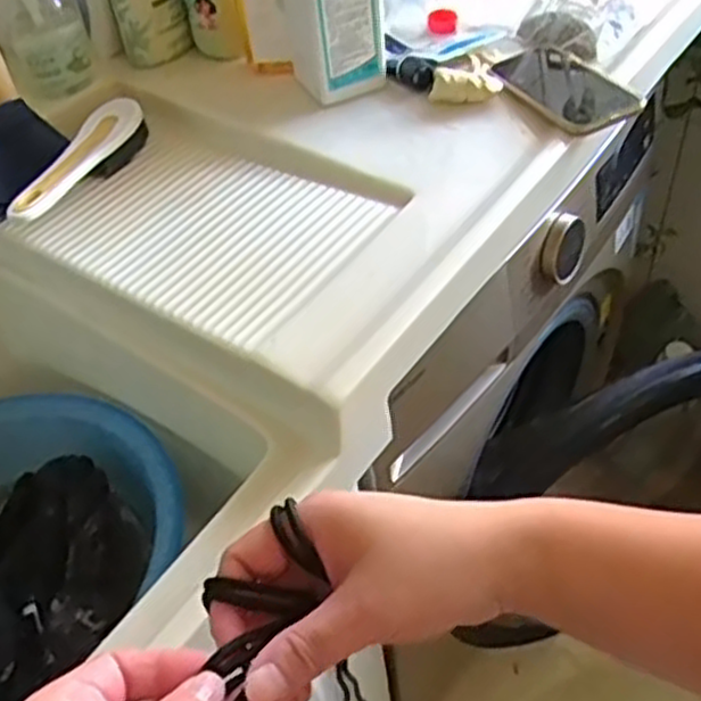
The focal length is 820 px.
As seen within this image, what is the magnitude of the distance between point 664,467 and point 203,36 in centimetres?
101.7

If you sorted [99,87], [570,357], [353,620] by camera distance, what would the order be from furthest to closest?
[570,357], [99,87], [353,620]

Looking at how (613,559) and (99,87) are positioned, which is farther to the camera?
(99,87)

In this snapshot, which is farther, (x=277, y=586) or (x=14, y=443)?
(x=14, y=443)

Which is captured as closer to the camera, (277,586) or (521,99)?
(277,586)

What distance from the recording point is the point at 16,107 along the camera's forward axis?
30.25 inches

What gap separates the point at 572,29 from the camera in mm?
824

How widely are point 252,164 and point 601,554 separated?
1.800 feet

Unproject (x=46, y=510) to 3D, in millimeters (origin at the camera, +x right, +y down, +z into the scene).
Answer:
(-258, 135, 701)

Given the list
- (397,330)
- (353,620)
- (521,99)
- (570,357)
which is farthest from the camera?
(570,357)

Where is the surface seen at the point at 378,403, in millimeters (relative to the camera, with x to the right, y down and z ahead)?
(20, 38, 596)

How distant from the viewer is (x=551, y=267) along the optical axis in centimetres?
80.6

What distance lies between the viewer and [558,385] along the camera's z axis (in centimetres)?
110.2

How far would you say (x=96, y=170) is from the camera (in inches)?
30.11

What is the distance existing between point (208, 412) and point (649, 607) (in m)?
0.42

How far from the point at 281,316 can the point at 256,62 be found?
13.75 inches

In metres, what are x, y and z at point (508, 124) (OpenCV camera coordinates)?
(0.144, -0.207, 0.743)

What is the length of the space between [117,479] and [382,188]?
0.36 metres

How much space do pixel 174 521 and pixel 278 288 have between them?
0.685 ft

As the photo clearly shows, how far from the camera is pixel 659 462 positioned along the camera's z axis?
54.53 inches

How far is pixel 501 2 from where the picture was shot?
871 mm

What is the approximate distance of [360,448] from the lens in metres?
0.58

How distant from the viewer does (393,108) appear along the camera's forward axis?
779 millimetres
